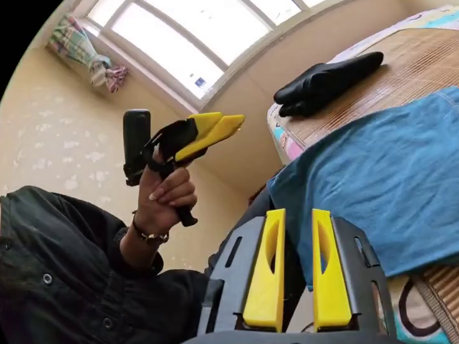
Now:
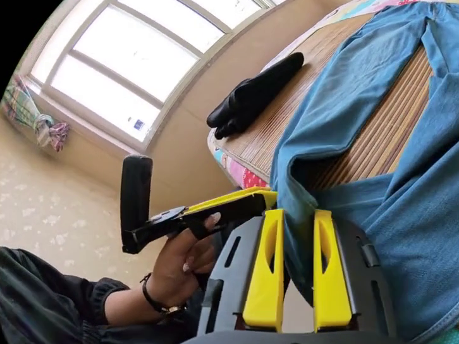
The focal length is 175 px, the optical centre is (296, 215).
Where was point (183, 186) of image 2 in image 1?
[233, 150]
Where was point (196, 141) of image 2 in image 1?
[257, 112]
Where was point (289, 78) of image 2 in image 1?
[365, 75]
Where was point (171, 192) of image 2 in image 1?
[221, 156]
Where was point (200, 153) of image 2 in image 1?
[258, 124]
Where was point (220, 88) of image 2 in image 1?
[290, 64]
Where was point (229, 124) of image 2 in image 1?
[297, 106]
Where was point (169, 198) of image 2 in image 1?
[216, 158]
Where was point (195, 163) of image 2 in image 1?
[249, 131]
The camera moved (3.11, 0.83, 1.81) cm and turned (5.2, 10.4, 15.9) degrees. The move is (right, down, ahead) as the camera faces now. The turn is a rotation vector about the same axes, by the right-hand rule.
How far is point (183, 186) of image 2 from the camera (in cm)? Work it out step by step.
Same point in image 1: (233, 150)
Lens distortion: too large to triangulate
Depth ~ 113.9 cm
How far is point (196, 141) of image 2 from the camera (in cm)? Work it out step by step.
Same point in image 1: (257, 112)
Lens distortion: too large to triangulate
Depth ~ 103.6 cm
